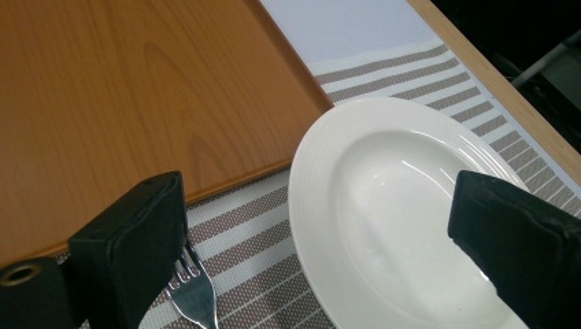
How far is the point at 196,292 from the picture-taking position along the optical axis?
17.0cm

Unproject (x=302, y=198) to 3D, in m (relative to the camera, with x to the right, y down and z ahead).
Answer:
(0.007, 0.021, 0.184)

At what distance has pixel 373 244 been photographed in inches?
8.36

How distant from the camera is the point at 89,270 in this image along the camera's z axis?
5.8 cm

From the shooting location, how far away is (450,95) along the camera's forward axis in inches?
13.36

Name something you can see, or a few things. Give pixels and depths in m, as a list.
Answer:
- fork (193, 291): 0.170 m
- plate (403, 206): 0.234 m
- striped placemat (261, 232): 0.201 m

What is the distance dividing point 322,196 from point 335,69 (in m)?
0.17

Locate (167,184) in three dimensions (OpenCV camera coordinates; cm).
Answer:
(-3.3, 0.5, 8.1)

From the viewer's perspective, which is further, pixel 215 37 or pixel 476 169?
pixel 215 37

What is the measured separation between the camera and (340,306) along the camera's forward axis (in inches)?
6.30

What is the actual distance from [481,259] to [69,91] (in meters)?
0.25

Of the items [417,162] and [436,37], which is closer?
[417,162]

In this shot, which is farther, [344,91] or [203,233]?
[344,91]

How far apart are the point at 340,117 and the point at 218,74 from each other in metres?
0.11

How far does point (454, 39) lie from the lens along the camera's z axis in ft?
1.39

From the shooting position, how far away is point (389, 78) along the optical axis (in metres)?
0.32

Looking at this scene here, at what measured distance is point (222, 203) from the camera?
20.3 centimetres

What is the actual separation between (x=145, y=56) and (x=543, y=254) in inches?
10.60
